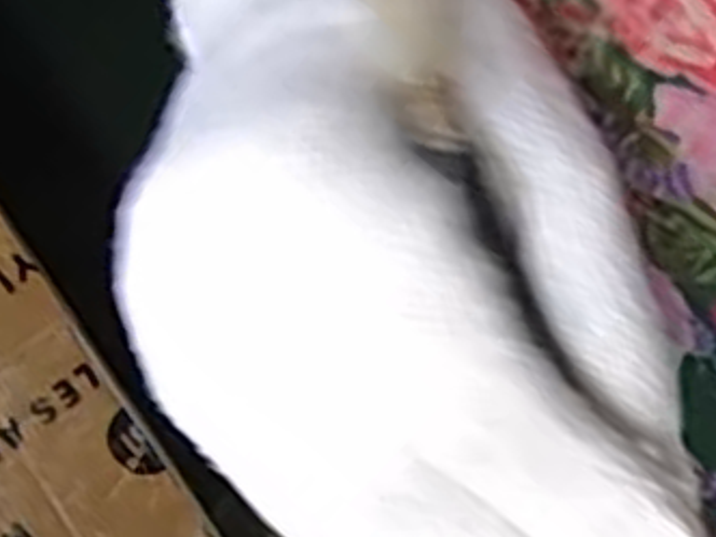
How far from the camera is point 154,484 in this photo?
564 mm

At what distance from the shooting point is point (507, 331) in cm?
20.6

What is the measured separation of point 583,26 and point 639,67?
1.3 cm

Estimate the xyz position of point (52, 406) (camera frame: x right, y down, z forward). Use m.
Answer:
(-0.131, 0.059, 0.570)

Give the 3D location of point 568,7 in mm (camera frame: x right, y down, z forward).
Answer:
(38, -48, 266)

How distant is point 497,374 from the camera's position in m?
0.20

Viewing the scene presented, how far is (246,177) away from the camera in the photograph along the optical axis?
20.6 cm

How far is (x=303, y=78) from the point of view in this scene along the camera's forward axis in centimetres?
21.1

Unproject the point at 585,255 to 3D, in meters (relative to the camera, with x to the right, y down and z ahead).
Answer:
(0.036, -0.002, 0.229)

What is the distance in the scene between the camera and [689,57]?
0.25 meters

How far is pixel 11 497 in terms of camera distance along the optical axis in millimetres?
552

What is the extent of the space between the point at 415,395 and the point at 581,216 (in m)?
0.05

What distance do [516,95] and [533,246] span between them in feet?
0.08

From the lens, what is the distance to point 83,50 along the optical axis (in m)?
0.99

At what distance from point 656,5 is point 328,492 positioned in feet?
0.33

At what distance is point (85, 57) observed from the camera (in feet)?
3.28

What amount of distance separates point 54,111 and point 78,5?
7.8cm
